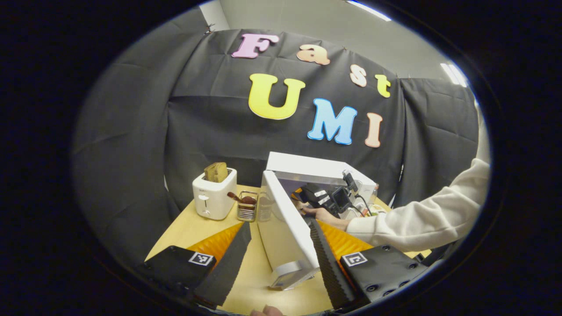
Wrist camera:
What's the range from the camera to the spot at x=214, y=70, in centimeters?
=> Roughly 63.4 centimeters from the viewpoint.
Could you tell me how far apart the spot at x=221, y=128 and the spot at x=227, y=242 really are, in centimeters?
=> roughly 79.4 centimeters
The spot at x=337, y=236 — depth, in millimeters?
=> The spot at x=337, y=236 sits about 103 millimeters away.
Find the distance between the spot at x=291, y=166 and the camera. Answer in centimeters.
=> Depth: 53.8 centimeters.
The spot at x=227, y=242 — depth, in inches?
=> Depth: 3.7 inches.
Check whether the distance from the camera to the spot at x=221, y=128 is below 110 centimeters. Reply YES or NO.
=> YES.
